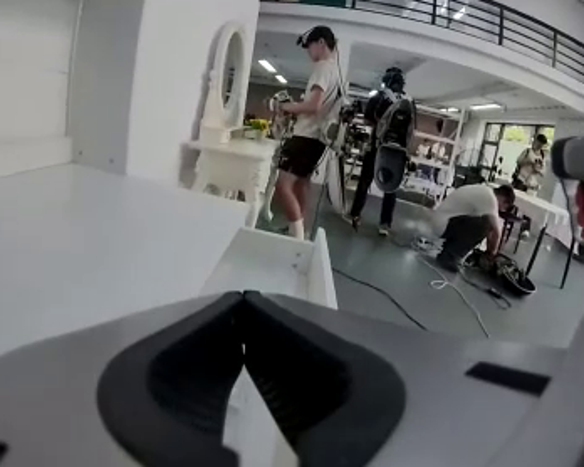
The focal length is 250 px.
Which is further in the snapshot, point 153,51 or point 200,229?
point 153,51

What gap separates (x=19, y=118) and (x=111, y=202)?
37.4 cm

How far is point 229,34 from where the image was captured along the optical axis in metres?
1.227

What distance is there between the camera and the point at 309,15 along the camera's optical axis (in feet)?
9.795

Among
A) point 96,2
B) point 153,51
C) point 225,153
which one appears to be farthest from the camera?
point 225,153

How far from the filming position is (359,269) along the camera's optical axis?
224.0 centimetres

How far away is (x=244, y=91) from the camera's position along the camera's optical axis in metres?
1.908

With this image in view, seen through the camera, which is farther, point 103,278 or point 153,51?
point 153,51

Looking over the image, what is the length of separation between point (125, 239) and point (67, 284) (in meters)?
0.130

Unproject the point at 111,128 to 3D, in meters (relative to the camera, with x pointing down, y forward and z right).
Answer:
(-0.264, 0.521, -0.477)

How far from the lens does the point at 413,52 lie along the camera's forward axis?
321.4 centimetres

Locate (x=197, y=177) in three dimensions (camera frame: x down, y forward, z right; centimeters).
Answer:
(-31.1, 134.8, -53.7)

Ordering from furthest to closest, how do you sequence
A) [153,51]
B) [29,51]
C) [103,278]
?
[153,51] > [29,51] > [103,278]

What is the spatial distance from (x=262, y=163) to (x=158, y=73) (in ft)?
2.307

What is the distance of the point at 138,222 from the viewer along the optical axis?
0.406 meters

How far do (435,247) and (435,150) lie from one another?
2389mm

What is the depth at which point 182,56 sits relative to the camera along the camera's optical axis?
957mm

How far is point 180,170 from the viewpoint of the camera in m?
1.362

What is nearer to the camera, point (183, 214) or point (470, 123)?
point (183, 214)

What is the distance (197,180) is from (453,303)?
2.115 meters

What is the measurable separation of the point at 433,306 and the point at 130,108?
7.251 feet

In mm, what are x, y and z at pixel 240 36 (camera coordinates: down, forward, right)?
(-1388, 1415, -314)

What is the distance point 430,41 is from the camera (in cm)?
308.4
